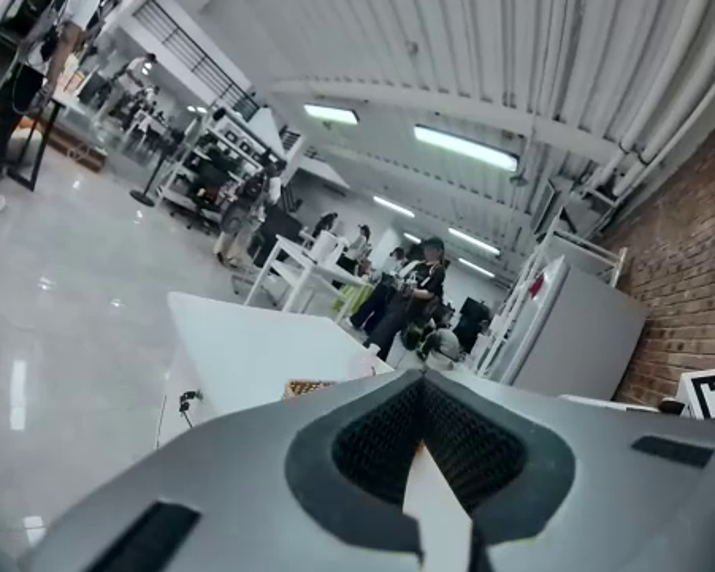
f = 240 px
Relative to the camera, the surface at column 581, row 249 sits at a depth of 1.2 metres.
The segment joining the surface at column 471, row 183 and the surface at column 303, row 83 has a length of 3.2 metres.
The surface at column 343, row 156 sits 4.6 metres from the camera.
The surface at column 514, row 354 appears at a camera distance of 1.0 metres.
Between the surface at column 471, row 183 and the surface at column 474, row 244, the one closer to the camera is the surface at column 471, row 183.
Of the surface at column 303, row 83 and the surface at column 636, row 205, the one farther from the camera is the surface at column 303, row 83.
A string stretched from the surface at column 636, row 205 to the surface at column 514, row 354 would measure 1.9 metres.
